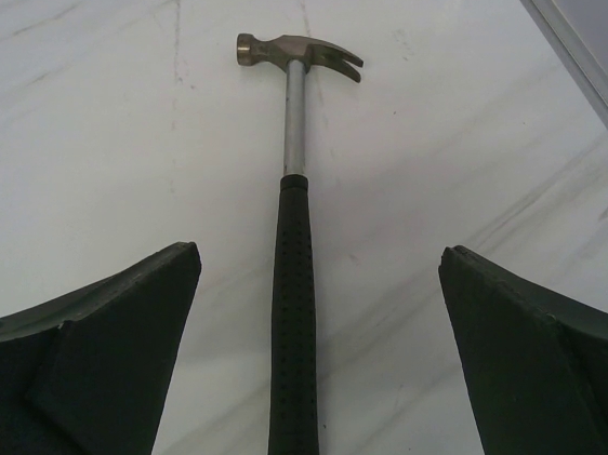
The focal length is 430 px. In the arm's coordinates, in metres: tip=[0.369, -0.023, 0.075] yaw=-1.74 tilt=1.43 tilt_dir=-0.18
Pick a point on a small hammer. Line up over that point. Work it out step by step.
Small hammer: pixel (293, 210)
Where the gripper would land: (312, 302)
Offset right in the image ≈ -0.010 m
Offset up in the image ≈ 0.047 m
Image right, in the arm's axes = (cos(yaw), sin(yaw)) = (cos(-1.74), sin(-1.74)) = (-0.168, -0.986)
Image up, in the arm's axes = (-sin(yaw), cos(yaw)) = (0.986, -0.168)
Move = offset right * image right + offset up * image up = -0.010 * (-0.168, -0.986) + 0.047 * (0.986, -0.168) = (0.048, 0.002) m
Target = tip + move = (0.369, -0.023) + (0.048, 0.002) = (0.417, -0.021) m
Distance to move = sqrt(0.048^2 + 0.002^2) = 0.048 m
Lined up before moving (within 0.02 m)? 0.048 >= 0.02, so no
